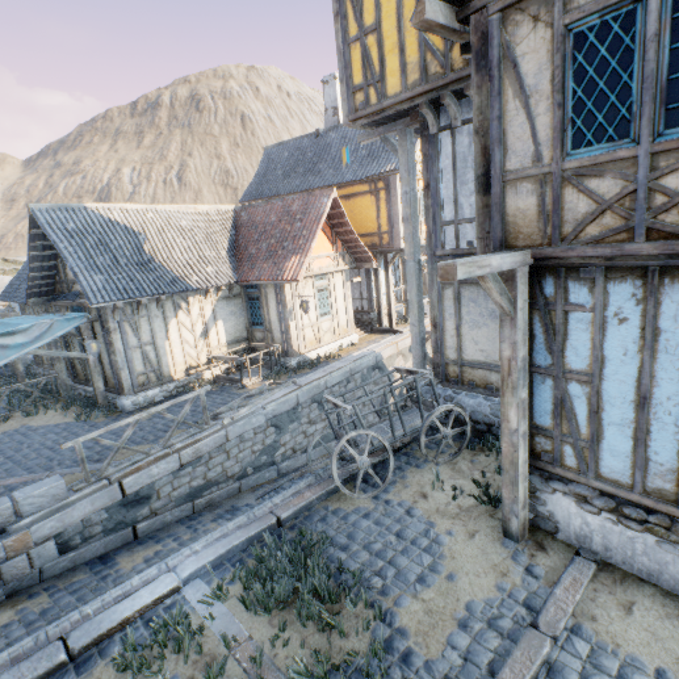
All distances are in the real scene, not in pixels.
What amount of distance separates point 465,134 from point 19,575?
1145 centimetres

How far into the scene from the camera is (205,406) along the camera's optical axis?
35.3ft

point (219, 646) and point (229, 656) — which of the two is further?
point (219, 646)

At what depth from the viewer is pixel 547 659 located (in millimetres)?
4326

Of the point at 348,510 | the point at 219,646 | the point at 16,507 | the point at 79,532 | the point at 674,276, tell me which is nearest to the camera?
the point at 674,276

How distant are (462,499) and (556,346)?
10.5 ft

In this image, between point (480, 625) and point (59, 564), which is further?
point (59, 564)

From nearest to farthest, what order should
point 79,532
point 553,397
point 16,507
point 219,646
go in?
point 219,646, point 553,397, point 16,507, point 79,532

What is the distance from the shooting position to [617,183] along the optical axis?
14.3ft

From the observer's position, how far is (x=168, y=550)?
8.84 meters

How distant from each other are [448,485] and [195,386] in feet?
33.7

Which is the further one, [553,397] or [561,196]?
[553,397]

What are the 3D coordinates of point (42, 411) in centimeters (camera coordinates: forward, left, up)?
(1404, 974, -238)

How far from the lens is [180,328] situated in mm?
14711

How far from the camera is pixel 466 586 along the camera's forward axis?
17.5ft

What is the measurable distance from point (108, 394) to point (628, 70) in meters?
14.9

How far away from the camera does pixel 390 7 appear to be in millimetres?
7882

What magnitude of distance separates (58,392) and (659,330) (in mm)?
17773

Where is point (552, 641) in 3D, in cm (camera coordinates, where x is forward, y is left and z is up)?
(445, -229, -325)

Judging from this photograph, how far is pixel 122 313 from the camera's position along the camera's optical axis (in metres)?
13.2

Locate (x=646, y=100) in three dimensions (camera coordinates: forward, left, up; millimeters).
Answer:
(3996, -2968, 2304)

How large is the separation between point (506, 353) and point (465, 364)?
12.1ft

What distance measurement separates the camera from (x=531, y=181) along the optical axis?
16.6 feet
